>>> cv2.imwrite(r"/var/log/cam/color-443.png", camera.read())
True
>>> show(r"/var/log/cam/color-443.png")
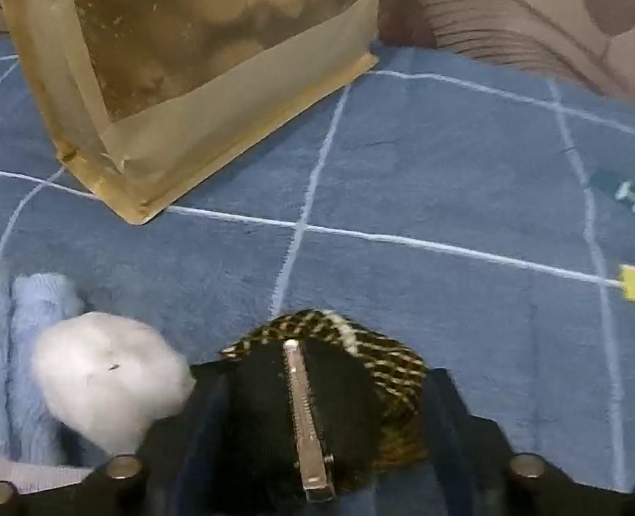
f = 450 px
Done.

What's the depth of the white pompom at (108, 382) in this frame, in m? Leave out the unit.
0.093

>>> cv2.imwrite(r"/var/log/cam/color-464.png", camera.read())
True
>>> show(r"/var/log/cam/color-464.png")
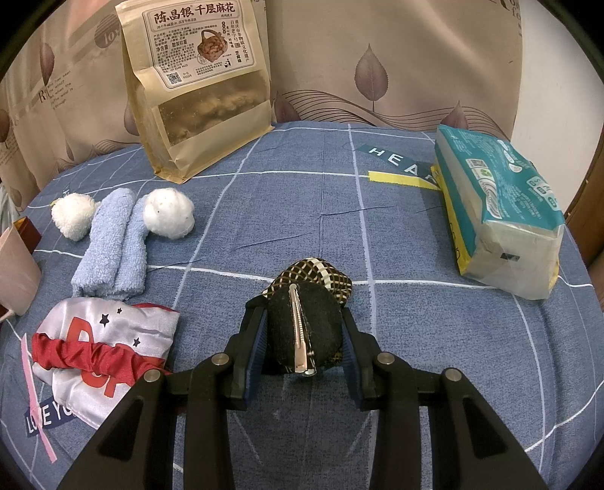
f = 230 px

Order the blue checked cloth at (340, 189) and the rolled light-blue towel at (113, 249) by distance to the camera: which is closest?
rolled light-blue towel

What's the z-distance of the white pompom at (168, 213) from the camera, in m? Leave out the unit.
0.146

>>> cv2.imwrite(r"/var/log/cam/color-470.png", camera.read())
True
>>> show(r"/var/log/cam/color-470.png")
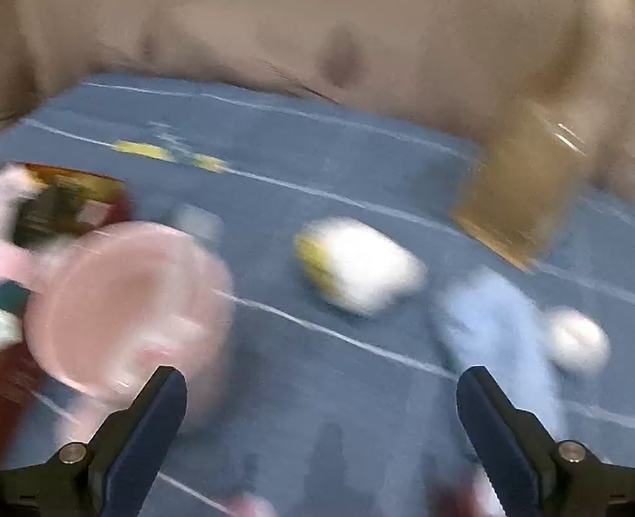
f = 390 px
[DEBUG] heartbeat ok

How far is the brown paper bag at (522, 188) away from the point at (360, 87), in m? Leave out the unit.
0.249

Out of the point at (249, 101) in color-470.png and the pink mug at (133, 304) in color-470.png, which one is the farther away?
point at (249, 101) in color-470.png

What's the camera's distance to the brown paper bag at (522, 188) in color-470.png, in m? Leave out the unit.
0.253

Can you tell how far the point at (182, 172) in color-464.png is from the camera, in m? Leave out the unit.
0.219

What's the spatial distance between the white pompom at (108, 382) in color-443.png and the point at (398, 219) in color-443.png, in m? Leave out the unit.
0.120

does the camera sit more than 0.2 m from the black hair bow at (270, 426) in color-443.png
Nope

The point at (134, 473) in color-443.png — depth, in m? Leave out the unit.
0.072

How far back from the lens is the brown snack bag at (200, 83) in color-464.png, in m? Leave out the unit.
0.181

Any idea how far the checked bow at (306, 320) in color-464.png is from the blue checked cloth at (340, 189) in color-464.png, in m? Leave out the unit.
0.137

